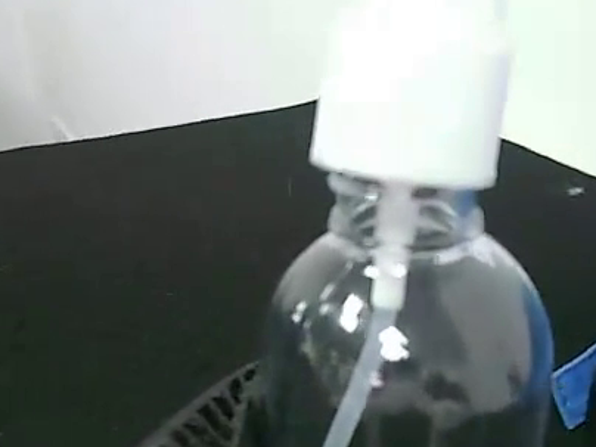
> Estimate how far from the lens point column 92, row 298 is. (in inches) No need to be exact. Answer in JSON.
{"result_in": 10}
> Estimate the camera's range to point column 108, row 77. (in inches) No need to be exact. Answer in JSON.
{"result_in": 40}
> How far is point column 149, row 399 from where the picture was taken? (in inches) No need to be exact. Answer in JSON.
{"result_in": 8}
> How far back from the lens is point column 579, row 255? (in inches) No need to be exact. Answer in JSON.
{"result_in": 11}
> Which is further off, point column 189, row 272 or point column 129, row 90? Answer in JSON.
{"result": "point column 129, row 90"}
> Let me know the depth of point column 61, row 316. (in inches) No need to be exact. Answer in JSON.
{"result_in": 10}
